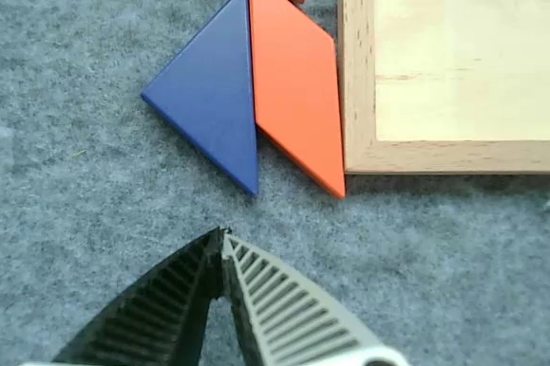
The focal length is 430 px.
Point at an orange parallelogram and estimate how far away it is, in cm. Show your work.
Pixel: (297, 113)
Endpoints: (253, 87), (337, 81)
Size in pixels = sqrt((337 - 253)**2 + (87 - 81)**2) = 84 px
Actual size ~ 2.5 cm
Distance = focal length * actual size / size in pixels = 430 * 2.5 / 84 = 12.8 cm
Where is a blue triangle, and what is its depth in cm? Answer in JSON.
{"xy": [202, 91], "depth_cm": 12.7}
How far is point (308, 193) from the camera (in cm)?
13.3
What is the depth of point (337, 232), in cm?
13.2
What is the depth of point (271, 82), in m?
0.13
